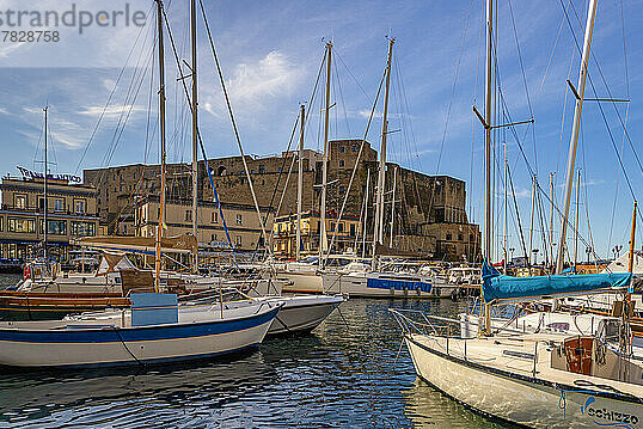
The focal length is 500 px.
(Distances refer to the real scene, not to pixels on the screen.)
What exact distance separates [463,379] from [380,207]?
25.7 m

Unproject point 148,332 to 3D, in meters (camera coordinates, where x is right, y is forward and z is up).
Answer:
(-4.11, 12.03, -2.82)

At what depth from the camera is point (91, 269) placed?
1461 inches

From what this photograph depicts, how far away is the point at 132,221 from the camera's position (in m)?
68.5

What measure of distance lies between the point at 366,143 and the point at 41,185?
1592 inches

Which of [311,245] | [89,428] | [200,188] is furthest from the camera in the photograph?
[200,188]

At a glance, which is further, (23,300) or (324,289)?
(324,289)

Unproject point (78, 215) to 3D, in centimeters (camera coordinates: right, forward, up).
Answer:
(-2734, 5710, -14)

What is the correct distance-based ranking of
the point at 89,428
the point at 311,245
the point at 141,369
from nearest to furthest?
1. the point at 89,428
2. the point at 141,369
3. the point at 311,245

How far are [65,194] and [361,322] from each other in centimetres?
4776

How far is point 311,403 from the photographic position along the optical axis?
32.2ft

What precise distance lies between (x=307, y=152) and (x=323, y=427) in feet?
220

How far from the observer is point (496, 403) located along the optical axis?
8.50m

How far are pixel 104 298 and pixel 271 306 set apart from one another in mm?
8030

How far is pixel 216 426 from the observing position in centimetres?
853

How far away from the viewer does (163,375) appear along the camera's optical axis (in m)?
11.5

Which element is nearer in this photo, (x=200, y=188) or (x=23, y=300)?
(x=23, y=300)

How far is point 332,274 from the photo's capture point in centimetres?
3221

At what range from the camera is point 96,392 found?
402 inches

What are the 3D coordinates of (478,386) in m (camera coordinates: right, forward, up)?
(2.78, 8.82, -3.05)

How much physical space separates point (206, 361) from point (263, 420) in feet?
14.1

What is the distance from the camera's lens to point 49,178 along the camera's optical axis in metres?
57.2
